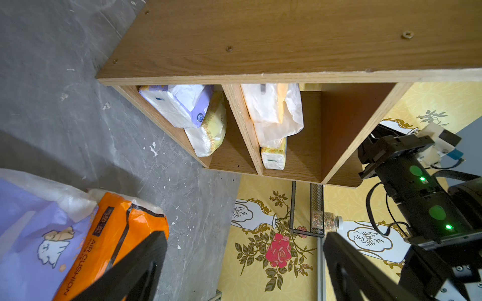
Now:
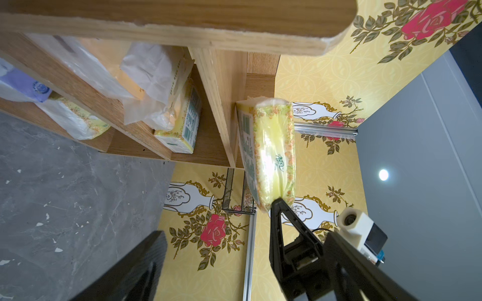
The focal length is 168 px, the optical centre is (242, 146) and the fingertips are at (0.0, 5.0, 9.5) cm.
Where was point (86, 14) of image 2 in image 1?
[328, 69]
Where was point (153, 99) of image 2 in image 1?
[291, 122]
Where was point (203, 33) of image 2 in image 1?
[421, 73]
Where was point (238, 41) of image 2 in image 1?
[449, 75]
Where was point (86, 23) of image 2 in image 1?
[326, 74]
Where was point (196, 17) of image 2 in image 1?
[413, 62]
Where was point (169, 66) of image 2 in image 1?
[299, 95]
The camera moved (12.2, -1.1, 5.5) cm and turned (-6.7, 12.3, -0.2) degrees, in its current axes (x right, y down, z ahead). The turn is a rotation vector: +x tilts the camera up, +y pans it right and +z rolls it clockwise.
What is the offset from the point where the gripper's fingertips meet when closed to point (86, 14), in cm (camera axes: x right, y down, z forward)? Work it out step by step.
In image 1: (328, 69)
Lens distortion: small
Corrected for the turn = (328, 69) rotated by (6.7, -12.3, 0.2) degrees = (290, 52)
Disparity in x = 290 − 86 = 204 px
Pixels from centre = 290 − 242 = 48 px
Depth = (focal length × move right − pixels from centre × move ahead) / disparity = (168 × 12.2 − 48 × 5.5) / 204 = (2049.6 − 264) / 204 = 1785.6 / 204 = 8.8 cm
Right of the camera ≈ -8.1 cm
Down from the camera ≈ -6.4 cm
Offset = (right, down, depth) − fingertips = (-8.1, -6.4, 8.8) − (0.0, 5.0, 9.5) = (-8.1, -11.4, -0.7) cm
If I closed now, would that point be between the fingertips? no
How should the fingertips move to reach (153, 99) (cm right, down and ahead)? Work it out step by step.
In image 1: (291, 122)
Lens distortion: small
Corrected for the turn = (291, 122) rotated by (6.7, -12.3, 0.2) degrees = (254, 103)
Disparity in x = 254 − 153 = 101 px
Pixels from centre = 254 − 242 = 12 px
Depth = (focal length × move right − pixels from centre × move ahead) / disparity = (168 × 12.2 − 12 × 5.5) / 101 = (2049.6 − 66) / 101 = 1983.6 / 101 = 19.6 cm
Right of the camera ≈ -10.3 cm
Down from the camera ≈ -5.1 cm
Offset = (right, down, depth) − fingertips = (-10.3, -5.1, 19.6) − (0.0, 5.0, 9.5) = (-10.3, -10.1, 10.1) cm
If I closed now, would that point be between the fingertips? no
